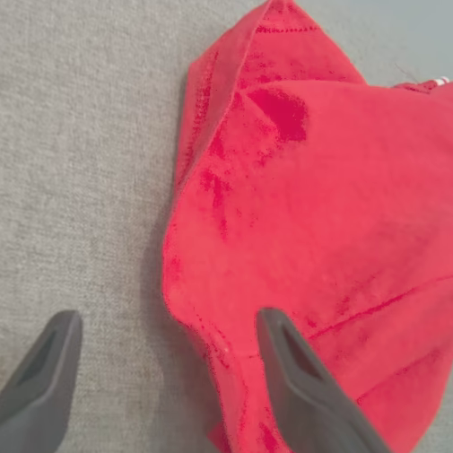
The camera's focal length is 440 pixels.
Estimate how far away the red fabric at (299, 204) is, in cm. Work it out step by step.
Physical size ≈ 15.3 cm
Edge pixels: (188, 78), (449, 372)
Size in the image = √((449 - 188)² + (372 - 78)²) = 393 px
Distance = focal length × physical size / size in the image = 440 × 15.3 / 393 = 17.1 cm
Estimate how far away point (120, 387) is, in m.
0.128
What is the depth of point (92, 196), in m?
0.140
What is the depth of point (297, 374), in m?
0.082
